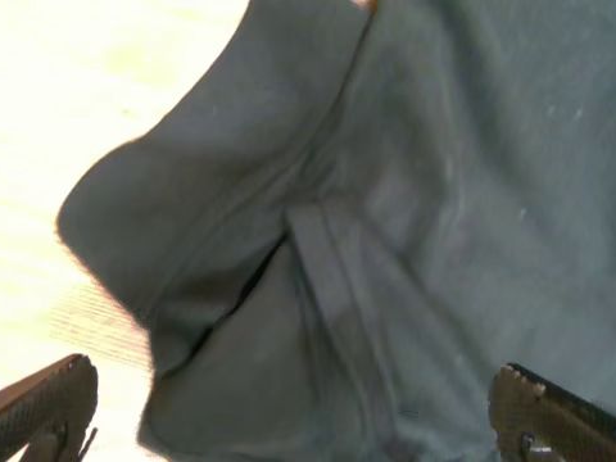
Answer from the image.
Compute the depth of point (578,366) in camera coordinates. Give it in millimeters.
214 millimeters
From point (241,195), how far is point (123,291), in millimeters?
76 millimeters
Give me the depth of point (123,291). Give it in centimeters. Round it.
20 centimeters
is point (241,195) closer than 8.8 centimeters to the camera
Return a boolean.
False
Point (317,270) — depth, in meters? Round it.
0.21 meters
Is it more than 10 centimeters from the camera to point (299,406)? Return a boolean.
True
